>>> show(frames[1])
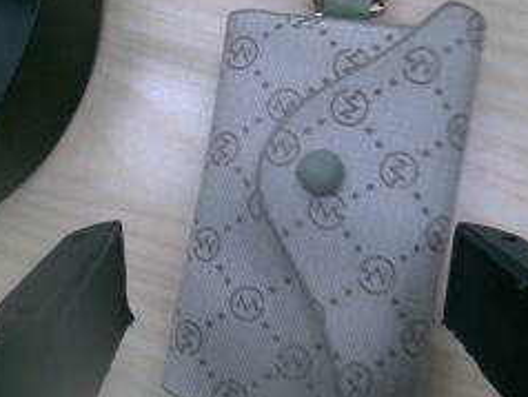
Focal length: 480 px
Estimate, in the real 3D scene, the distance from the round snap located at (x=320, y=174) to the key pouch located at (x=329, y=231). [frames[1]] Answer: 1.3 centimetres
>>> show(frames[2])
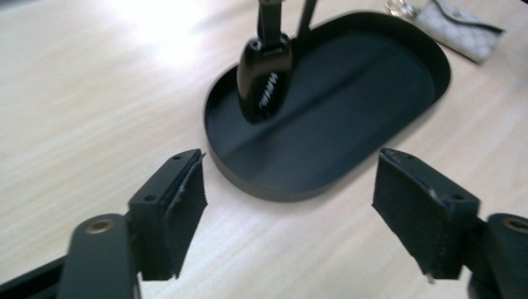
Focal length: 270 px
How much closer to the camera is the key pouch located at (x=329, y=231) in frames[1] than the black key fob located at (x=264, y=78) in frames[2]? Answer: 8.0 centimetres
